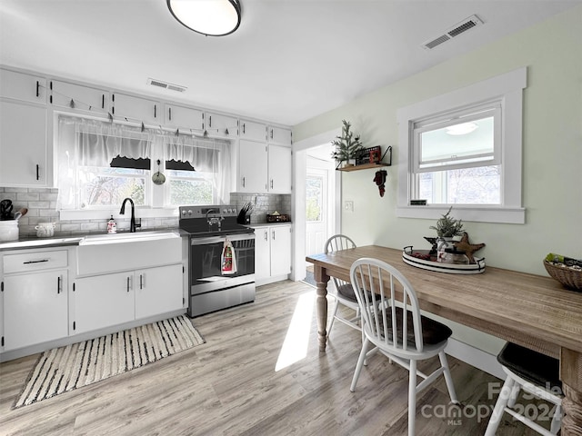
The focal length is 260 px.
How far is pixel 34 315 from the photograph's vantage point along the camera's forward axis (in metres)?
2.16

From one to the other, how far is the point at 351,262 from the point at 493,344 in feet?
4.06

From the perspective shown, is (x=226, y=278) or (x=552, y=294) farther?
(x=226, y=278)

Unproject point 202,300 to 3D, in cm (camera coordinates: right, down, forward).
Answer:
(-101, 94, 294)

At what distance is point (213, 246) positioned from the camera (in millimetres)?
3010

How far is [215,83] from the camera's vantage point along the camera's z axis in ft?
8.82

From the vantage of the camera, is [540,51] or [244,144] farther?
[244,144]

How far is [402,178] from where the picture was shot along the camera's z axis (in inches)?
102

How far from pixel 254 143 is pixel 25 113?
2.40 meters

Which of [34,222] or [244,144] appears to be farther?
[244,144]

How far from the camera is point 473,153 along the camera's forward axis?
86.0 inches

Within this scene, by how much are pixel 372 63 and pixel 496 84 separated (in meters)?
0.98

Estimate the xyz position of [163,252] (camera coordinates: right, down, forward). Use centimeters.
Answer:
(-136, 37, 273)

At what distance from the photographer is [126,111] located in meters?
2.90

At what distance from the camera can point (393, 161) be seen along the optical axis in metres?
2.66

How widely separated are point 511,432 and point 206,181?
374 cm

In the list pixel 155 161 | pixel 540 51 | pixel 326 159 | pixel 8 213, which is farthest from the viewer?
pixel 326 159

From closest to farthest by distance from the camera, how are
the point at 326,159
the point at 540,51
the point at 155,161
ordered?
the point at 540,51 < the point at 155,161 < the point at 326,159

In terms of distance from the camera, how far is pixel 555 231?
67.7 inches

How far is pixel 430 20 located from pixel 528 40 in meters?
0.73

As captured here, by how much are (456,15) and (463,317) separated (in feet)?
6.31

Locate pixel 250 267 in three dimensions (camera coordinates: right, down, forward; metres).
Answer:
(-0.52, 0.64, 3.32)

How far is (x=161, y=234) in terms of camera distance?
3.05 m
